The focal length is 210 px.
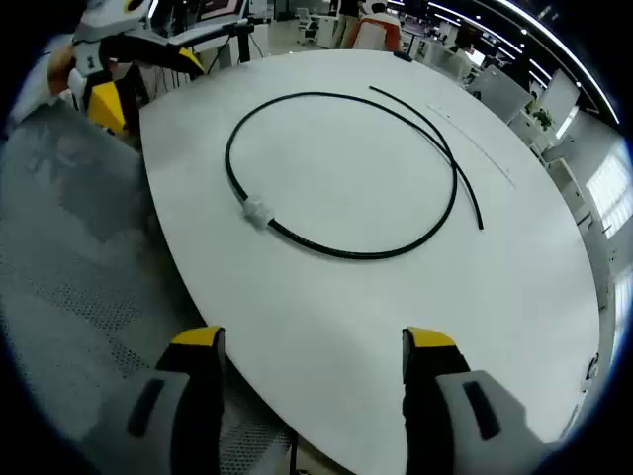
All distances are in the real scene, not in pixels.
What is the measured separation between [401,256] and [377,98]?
13.51 inches

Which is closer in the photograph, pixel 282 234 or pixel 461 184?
pixel 282 234

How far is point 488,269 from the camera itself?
0.200 m

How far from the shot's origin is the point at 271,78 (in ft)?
1.157

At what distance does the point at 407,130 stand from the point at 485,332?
328mm

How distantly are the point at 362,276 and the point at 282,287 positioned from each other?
7.2 centimetres

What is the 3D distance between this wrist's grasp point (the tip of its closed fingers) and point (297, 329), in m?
0.041

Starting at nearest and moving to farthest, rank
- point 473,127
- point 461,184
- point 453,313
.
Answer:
1. point 453,313
2. point 461,184
3. point 473,127

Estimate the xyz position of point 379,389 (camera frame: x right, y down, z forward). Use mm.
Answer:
(54, 130, 139)

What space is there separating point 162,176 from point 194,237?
12.0cm

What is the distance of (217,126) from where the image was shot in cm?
26.2

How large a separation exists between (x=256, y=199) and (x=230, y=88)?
0.333 meters

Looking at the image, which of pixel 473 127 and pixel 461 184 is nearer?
pixel 461 184

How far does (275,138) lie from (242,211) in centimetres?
12.2

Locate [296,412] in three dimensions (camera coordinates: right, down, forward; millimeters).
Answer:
(-17, 142, 126)

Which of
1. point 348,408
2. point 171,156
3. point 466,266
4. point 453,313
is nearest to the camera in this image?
point 348,408

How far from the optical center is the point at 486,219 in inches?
9.29

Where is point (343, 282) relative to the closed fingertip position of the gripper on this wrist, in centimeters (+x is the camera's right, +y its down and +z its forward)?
(1.9, -2.3, 5.4)

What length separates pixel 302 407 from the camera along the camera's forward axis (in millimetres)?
128

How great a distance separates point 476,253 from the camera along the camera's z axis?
20.7 centimetres

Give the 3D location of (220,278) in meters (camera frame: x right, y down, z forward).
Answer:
(-0.086, 0.036, 0.170)

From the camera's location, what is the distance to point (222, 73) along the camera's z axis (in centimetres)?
37.3

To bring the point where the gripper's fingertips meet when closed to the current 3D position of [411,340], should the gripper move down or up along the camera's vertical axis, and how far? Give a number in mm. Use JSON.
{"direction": "up", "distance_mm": 17}

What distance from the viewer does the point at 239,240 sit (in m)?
0.187

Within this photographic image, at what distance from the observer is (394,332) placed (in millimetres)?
163

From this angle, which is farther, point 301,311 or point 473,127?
point 473,127

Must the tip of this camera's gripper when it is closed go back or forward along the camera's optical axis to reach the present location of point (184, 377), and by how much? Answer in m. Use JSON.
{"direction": "back", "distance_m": 0.078}
